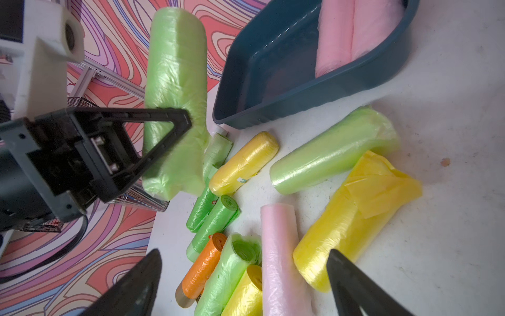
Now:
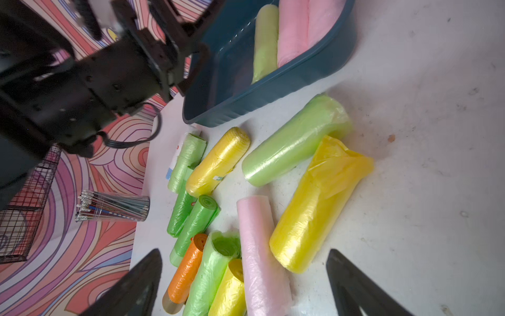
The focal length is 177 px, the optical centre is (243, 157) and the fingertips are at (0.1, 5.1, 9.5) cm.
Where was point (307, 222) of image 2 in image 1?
[338, 240]
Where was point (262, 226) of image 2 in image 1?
[286, 235]
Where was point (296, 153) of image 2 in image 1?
[331, 165]
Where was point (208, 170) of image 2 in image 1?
[234, 171]
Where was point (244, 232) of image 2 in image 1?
[267, 239]
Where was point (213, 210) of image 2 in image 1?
[234, 212]
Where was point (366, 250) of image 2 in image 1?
[404, 281]
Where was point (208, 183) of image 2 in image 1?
[232, 184]
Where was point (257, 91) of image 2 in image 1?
[291, 99]
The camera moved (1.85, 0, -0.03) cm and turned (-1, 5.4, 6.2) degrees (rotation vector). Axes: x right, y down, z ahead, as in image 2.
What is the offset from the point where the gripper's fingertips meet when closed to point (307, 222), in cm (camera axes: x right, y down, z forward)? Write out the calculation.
Same point in image 1: (338, 240)
Lens distortion: small
Corrected for the turn = (338, 240) rotated by (1, -5.4, -6.2) degrees = (325, 223)
Shift in x = 325 - 307 = 18 px
Pixels from centre = 325 - 243 = 82 px
Depth = (focal length × move right - pixels from centre × move ahead) / shift = (177 × 1.85 - 82 × (-0.03)) / 18 = (327.45 - (-2.46)) / 18 = 329.91 / 18 = 18.3 cm
Right of the camera ≈ 6.5 cm
Down from the camera ≈ 6.3 cm
Offset = (right, down, depth) - fingertips = (6.5, 6.3, 18.3) - (0.1, 5.1, 9.5) = (6.4, 1.2, 8.8) cm
Would the fingertips close on that exact spot? no
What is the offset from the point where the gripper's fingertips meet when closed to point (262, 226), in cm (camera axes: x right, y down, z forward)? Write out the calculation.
Same point in image 1: (286, 235)
Lens distortion: small
Corrected for the turn = (286, 235) rotated by (1, -5.4, -6.2) degrees = (276, 226)
Shift in x = 276 - 262 = 14 px
Pixels from centre = 276 - 243 = 33 px
Depth = (focal length × move right - pixels from centre × move ahead) / shift = (177 × 1.85 - 33 × (-0.03)) / 14 = (327.45 - (-0.99)) / 14 = 328.44 / 14 = 23.5 cm
Right of the camera ≈ 2.4 cm
Down from the camera ≈ 8.4 cm
Offset = (right, down, depth) - fingertips = (2.4, 8.4, 23.5) - (0.1, 5.1, 9.5) = (2.3, 3.3, 14.0) cm
Would the fingertips close on that exact spot? no
